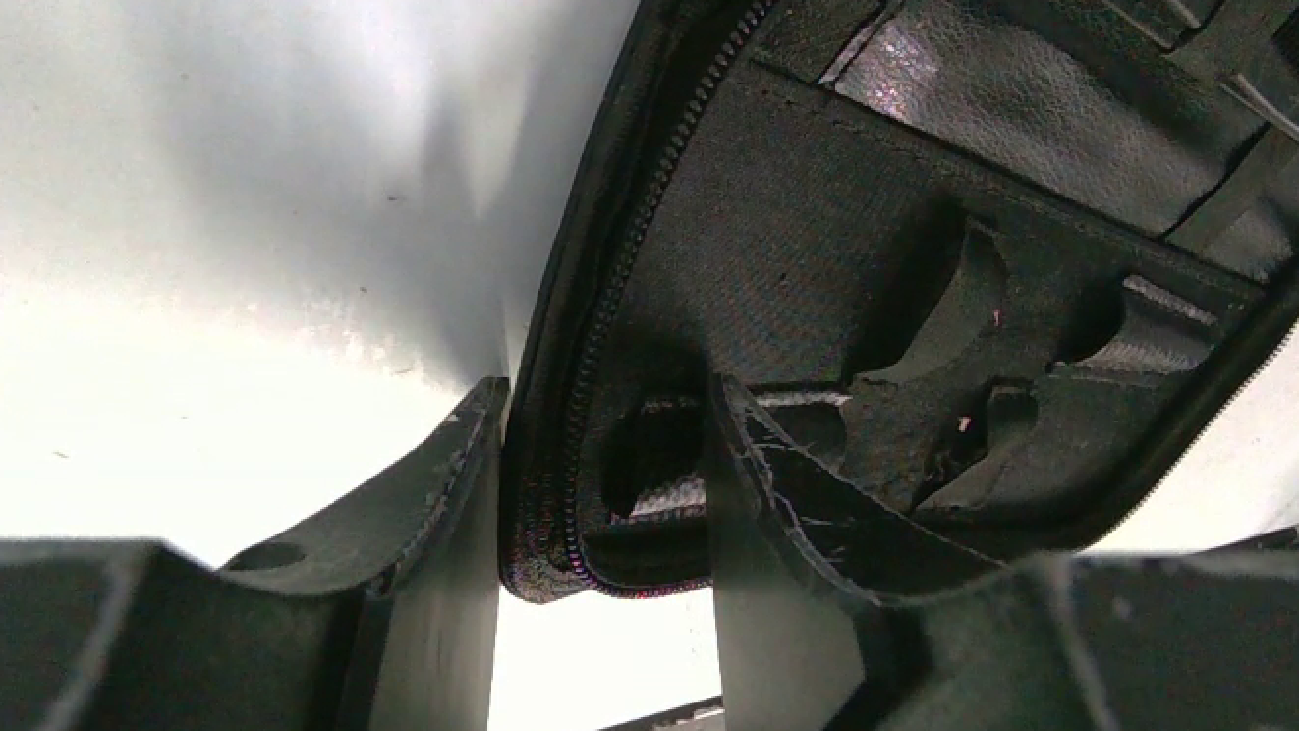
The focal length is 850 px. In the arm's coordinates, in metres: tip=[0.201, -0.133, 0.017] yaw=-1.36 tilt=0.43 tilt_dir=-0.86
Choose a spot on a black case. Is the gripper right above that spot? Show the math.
Black case: pixel (950, 211)
Where the gripper would land: (614, 398)
Gap right in the image ≈ 0.067 m
Gap up in the image ≈ 0.022 m
Image right, in the arm's axes = (cos(yaw), sin(yaw)) = (cos(-1.36), sin(-1.36)) = (0.209, -0.978)
Image up, in the arm's axes = (-sin(yaw), cos(yaw)) = (0.978, 0.209)
Move = gap right × image right + gap up × image up = 0.067 × (0.209, -0.978) + 0.022 × (0.978, 0.209) = (0.036, -0.061) m
Goal = tip + move = (0.201, -0.133) + (0.036, -0.061) = (0.237, -0.194) m
Distance to move = √(0.036² + (-0.061)²) = 0.071 m
Lined up (within 0.02 m)? 0.071 ≥ 0.02, so no
